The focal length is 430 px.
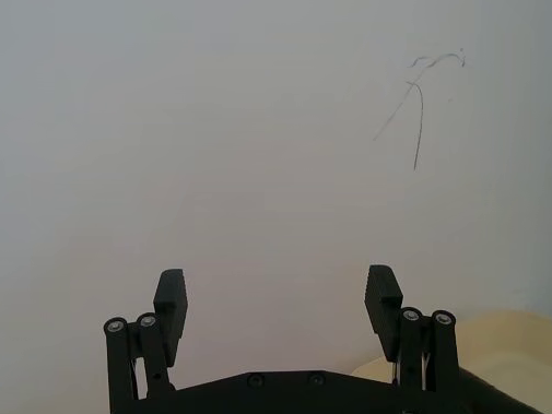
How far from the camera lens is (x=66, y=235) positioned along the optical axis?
1.133ft

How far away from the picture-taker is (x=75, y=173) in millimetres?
341

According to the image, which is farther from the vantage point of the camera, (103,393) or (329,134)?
(329,134)

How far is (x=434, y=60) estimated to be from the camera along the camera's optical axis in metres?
0.530

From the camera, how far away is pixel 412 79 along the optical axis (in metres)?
0.516

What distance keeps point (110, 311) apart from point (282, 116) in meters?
0.246

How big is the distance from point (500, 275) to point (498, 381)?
17.7 centimetres

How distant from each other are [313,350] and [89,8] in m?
0.431

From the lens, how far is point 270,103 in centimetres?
42.3

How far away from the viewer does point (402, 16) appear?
0.485 metres

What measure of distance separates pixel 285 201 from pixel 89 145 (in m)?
0.205

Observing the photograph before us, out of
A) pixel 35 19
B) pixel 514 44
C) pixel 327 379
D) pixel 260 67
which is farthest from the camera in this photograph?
pixel 514 44

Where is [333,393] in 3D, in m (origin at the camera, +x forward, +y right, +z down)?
(0.114, 0.016, 0.050)

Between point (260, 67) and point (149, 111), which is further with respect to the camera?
point (260, 67)

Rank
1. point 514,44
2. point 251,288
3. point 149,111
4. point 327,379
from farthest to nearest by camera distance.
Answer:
point 514,44
point 251,288
point 149,111
point 327,379

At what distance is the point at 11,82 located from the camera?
30.5 cm

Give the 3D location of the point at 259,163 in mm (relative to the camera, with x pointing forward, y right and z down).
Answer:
(433, -17, -43)

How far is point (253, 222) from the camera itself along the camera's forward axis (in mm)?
445

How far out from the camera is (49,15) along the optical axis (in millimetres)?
311

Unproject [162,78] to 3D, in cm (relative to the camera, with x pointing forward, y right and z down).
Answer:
(36.3, -9.6, -10.8)

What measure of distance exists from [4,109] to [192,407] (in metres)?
0.290

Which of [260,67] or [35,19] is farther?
[260,67]

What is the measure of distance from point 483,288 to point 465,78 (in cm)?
33.9
